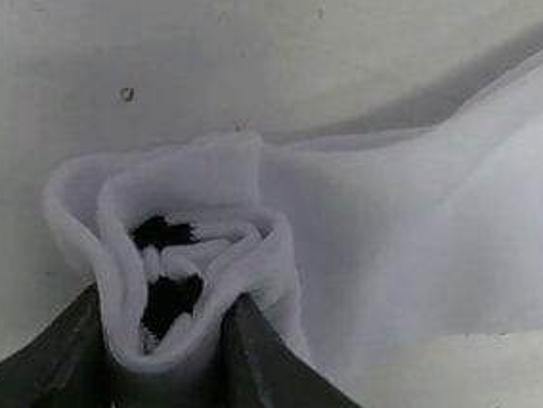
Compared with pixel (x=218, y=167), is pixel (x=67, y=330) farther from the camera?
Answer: no
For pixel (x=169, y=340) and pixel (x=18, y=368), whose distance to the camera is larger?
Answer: pixel (x=169, y=340)
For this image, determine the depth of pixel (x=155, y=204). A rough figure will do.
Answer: 14 cm
